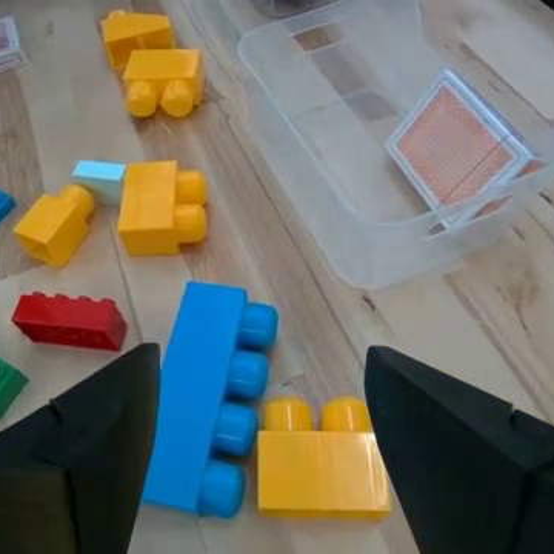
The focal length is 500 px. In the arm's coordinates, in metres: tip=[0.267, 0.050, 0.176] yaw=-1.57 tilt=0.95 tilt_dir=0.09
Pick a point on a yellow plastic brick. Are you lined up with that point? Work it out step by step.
Yellow plastic brick: pixel (320, 467)
Spot straight below the gripper: (278, 498)
Error right in the picture ≈ 0.022 m
Error up in the picture ≈ 0.015 m
Picture right, in the arm's axes = (cos(yaw), sin(yaw)) = (cos(-1.57), sin(-1.57)) = (0.001, -1.000)
Picture up, in the arm's axes = (-sin(yaw), cos(yaw)) = (1.000, 0.001)
Move = error right × picture right + error up × picture up = 0.022 × (0.001, -1.000) + 0.015 × (1.000, 0.001) = (0.015, -0.022) m
Target = tip + move = (0.267, 0.050) + (0.015, -0.022) = (0.282, 0.028) m
Length of the move = √(0.015² + (-0.022)²) = 0.027 m
Lined up (within 0.02 m)? 0.027 ≥ 0.02, so no
